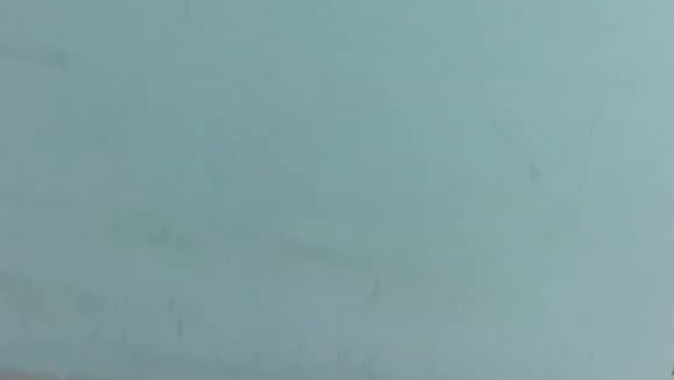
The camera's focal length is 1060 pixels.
What's the camera depth reading for the surface at 126,216?
A: 164mm
B: 330mm
C: 665mm
D: 81mm
-> C
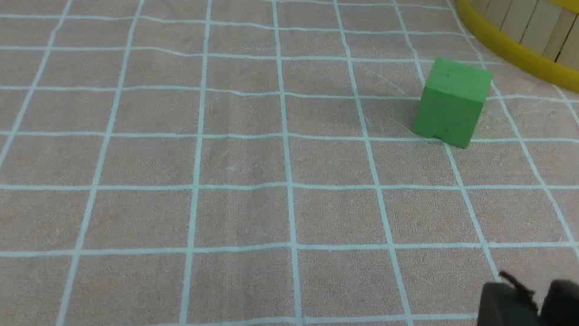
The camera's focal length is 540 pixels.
What's the camera depth reading for the surface at 268,83?
A: 347mm
B: 675mm
C: 178mm
-> A
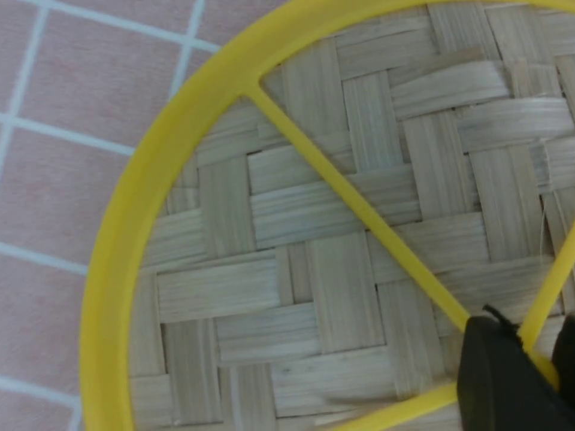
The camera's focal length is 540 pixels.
What's the camera depth reading for the surface at 499,336?
A: 103mm
B: 65mm
-> A
